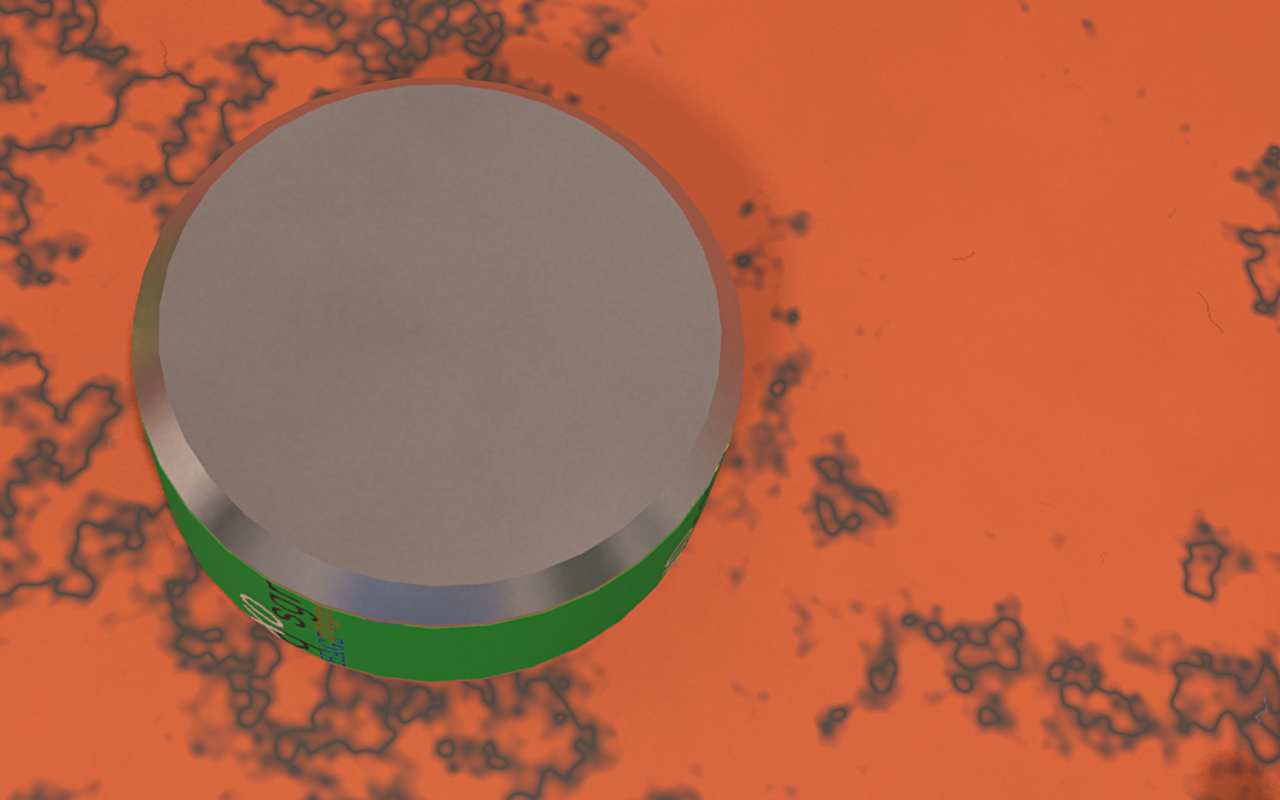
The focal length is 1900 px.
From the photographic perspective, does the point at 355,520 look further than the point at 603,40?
No

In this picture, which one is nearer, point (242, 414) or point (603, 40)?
point (242, 414)

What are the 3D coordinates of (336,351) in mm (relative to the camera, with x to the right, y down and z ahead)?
(-41, -7, 258)

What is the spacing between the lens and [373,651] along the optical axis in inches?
10.23

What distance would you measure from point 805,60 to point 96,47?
0.119 m

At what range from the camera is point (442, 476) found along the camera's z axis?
9.91 inches

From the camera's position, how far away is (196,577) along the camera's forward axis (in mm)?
278

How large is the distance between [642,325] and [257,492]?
0.189 feet

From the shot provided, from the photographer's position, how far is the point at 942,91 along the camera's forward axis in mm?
329

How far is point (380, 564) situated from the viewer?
0.246 m

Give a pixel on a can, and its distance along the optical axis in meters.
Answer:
[437, 376], 0.258 meters

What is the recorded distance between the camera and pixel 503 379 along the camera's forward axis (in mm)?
259

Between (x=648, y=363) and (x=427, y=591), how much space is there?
0.146 ft

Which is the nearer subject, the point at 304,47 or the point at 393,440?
the point at 393,440

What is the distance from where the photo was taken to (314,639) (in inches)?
10.36

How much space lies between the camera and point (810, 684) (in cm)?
28.2

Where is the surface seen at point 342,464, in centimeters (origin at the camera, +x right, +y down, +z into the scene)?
(-3.9, 0.9, 25.1)

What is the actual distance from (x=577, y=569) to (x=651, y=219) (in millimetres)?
54
